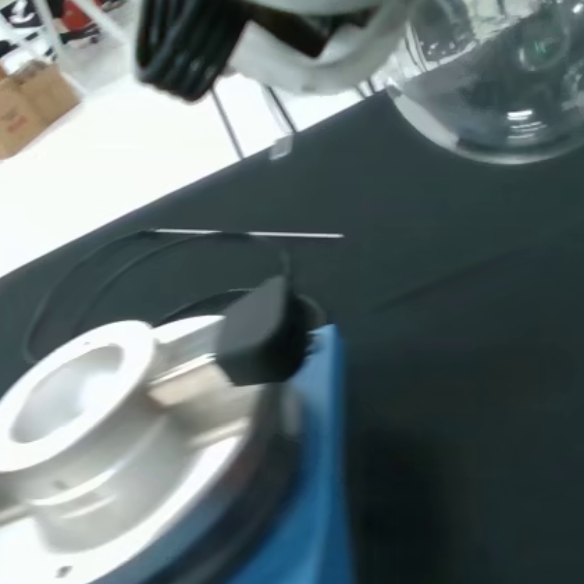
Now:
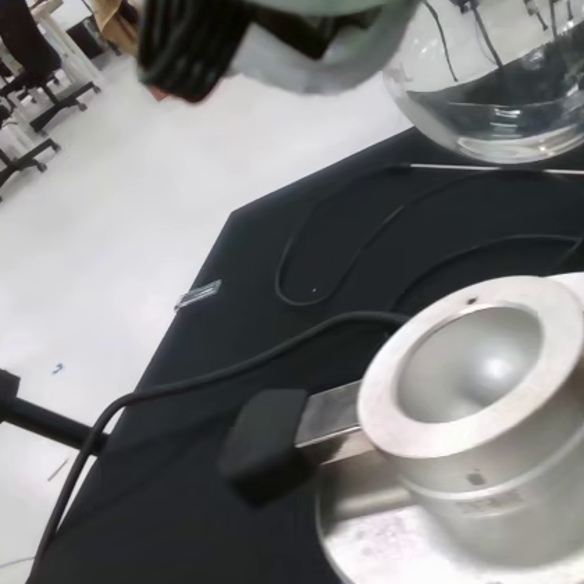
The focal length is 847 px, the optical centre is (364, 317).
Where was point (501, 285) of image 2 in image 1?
[111, 329]
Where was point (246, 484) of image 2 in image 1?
out of view
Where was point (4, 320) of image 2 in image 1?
out of view
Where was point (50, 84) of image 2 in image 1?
out of view
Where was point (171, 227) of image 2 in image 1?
out of view
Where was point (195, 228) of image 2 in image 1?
hidden
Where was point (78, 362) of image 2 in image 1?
out of view
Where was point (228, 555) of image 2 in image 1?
out of view
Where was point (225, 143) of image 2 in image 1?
[47, 210]
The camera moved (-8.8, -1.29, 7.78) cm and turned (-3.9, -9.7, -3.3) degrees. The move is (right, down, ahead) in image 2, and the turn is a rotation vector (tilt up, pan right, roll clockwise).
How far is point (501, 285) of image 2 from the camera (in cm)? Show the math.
Match in image 1: (111, 329)
Lens distortion: small
Without the rotation = (111, 329) rotated by (3.9, 9.7, 3.3) degrees = (262, 262)
Parallax in x = 262 - 501 = -239 px
Pixels from centre = 262 - 364 = -102 px
Depth = (focal length × move right - pixels from centre × move ahead) / parallax = (847 × (-8.8) - (-102) × 7.78) / (-239) = (-7453.6 - (-793.56)) / (-239) = -6660.04 / (-239) = 27.9 cm
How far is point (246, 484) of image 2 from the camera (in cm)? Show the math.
Match in image 1: out of view, so can't triangulate
Estimated depth ≈ 28.8 cm
